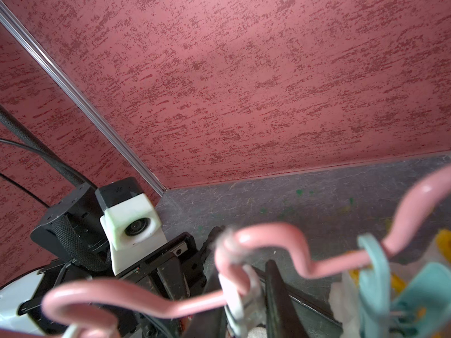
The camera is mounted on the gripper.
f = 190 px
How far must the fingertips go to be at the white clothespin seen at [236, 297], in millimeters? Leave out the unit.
27

